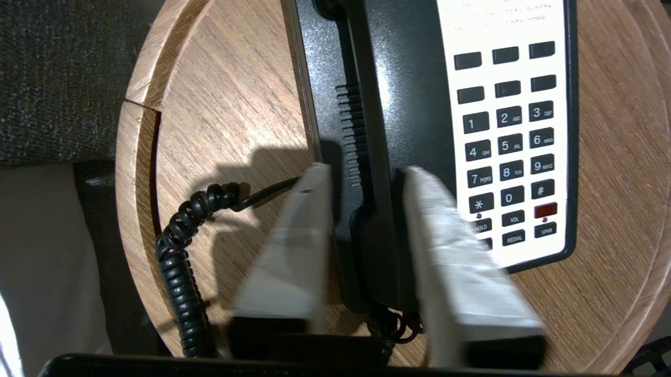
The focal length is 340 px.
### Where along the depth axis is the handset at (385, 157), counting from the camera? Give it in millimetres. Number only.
155

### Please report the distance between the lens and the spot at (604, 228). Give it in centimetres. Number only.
26.3

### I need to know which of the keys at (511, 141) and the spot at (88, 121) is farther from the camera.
spot at (88, 121)

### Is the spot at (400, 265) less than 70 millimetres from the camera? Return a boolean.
False

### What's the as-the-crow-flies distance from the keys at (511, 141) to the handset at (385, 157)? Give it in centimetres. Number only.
7.8

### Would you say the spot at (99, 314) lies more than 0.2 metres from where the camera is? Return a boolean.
True

